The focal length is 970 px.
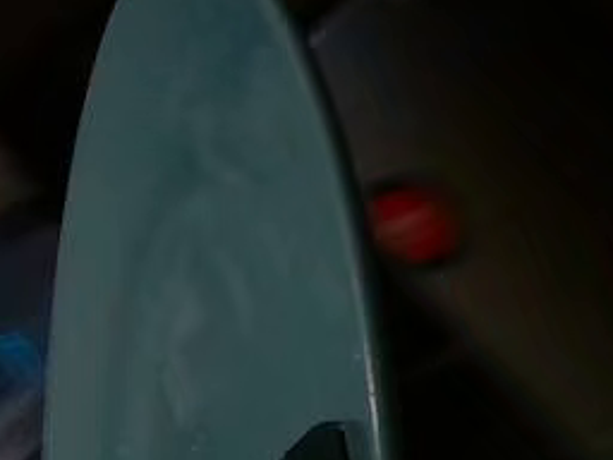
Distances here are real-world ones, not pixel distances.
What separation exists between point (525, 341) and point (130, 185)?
23.6 centimetres

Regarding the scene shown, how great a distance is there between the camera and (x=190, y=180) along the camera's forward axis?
6.68 inches

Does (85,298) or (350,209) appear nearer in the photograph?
(350,209)

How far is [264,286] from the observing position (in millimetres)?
145

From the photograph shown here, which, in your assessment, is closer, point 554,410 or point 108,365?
point 108,365

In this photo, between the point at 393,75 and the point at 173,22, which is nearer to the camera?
the point at 173,22

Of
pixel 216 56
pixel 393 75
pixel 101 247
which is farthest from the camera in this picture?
pixel 393 75

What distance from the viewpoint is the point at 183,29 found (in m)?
0.15

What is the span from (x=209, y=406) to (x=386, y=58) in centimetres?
22.1

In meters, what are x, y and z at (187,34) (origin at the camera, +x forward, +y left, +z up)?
(0.153, 0.019, 0.031)

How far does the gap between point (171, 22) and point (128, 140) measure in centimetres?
3.9

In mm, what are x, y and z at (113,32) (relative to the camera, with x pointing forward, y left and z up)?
(177, 35, 36)

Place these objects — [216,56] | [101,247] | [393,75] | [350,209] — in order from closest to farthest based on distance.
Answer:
[350,209] < [216,56] < [101,247] < [393,75]

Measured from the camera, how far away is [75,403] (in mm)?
225

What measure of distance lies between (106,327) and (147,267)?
0.03 m

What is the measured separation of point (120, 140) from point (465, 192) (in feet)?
0.67

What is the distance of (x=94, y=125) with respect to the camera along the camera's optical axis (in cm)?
19.8

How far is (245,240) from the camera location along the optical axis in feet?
0.50

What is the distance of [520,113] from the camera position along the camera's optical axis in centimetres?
36.3

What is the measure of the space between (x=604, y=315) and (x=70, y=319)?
0.23 metres

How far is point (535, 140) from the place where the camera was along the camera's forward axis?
36.4 centimetres

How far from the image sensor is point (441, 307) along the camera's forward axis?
40.1 centimetres

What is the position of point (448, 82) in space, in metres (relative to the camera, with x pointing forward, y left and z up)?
(0.360, -0.052, 0.054)
